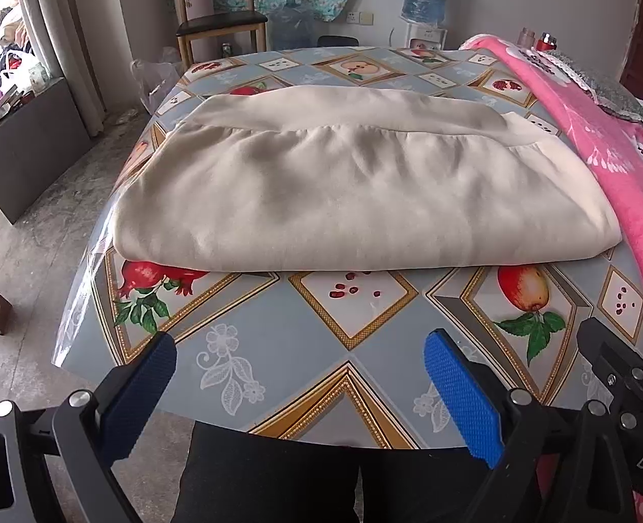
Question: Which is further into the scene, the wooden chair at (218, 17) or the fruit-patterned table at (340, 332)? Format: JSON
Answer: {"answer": "wooden chair"}

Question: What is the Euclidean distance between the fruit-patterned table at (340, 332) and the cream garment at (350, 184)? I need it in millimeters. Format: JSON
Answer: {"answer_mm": 125}

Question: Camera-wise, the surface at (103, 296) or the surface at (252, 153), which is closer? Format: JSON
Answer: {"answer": "surface at (103, 296)"}

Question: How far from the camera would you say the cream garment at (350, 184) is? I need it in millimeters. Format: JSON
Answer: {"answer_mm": 258}

